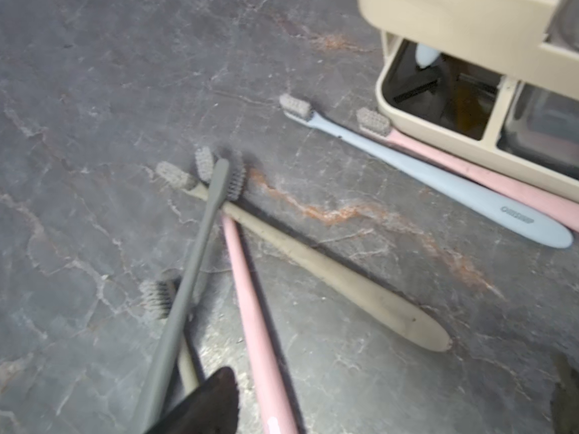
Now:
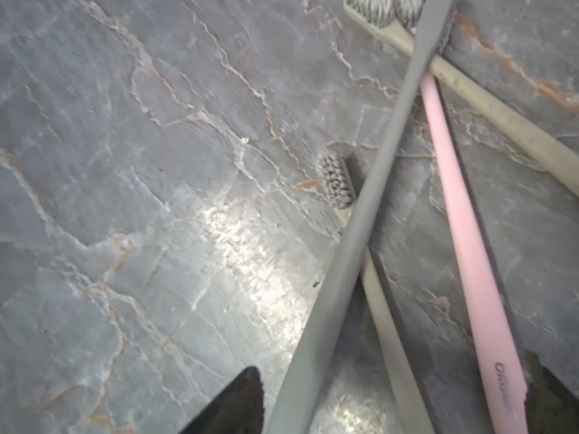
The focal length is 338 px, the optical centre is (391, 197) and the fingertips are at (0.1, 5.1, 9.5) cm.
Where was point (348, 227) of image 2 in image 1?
[164, 331]
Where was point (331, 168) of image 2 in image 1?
[151, 291]
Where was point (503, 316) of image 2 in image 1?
[279, 383]
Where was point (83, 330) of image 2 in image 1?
out of view
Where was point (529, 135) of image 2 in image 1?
[288, 247]
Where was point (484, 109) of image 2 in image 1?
[259, 233]
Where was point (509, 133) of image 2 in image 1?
[277, 247]
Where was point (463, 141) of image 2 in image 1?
[256, 255]
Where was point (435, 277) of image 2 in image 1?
[237, 359]
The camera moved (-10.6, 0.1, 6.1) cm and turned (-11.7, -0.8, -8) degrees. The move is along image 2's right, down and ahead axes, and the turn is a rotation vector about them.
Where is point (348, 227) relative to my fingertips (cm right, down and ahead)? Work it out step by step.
Same point in image 1: (164, 331)
Lens distortion: small
Corrected for the turn = (164, 331) rotated by (11.7, 0.8, 8) degrees = (170, 226)
Parallax in x = 170 − 348 = -178 px
Pixels from centre = 170 − 391 = -221 px
Depth = (focal length × move right − pixels from centre × move ahead) / parallax = (338 × (-10.6) − (-221) × 6.1) / (-178) = (-3582.8 − (-1348.1)) / (-178) = -2234.7 / (-178) = 12.6 cm
Right of the camera = (x − centre x) × depth / focal length = (348 − 391) × 12.6 / 338 = -1.6 cm
Down from the camera = (y − centre y) × depth / focal length = (227 − 197) × 12.6 / 338 = 1.1 cm
Offset = (right, down, depth) − fingertips = (-1.6, 1.1, 12.6) − (0.1, 5.1, 9.5) = (-1.7, -4.0, 3.1) cm
Between the fingers? no
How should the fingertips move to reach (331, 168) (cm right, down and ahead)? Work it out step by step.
Same point in image 1: (151, 291)
Lens distortion: small
Corrected for the turn = (151, 291) rotated by (11.7, 0.8, 8) degrees = (158, 187)
Parallax in x = 158 − 331 = -173 px
Pixels from centre = 158 − 391 = -233 px
Depth = (focal length × move right − pixels from centre × move ahead) / parallax = (338 × (-10.6) − (-233) × 6.1) / (-173) = (-3582.8 − (-1421.3)) / (-173) = -2161.5 / (-173) = 12.5 cm
Right of the camera = (x − centre x) × depth / focal length = (331 − 391) × 12.5 / 338 = -2.2 cm
Down from the camera = (y − centre y) × depth / focal length = (168 − 197) × 12.5 / 338 = -1.1 cm
Offset = (right, down, depth) − fingertips = (-2.2, -1.1, 12.5) − (0.1, 5.1, 9.5) = (-2.3, -6.2, 3.0) cm
Between the fingers? no
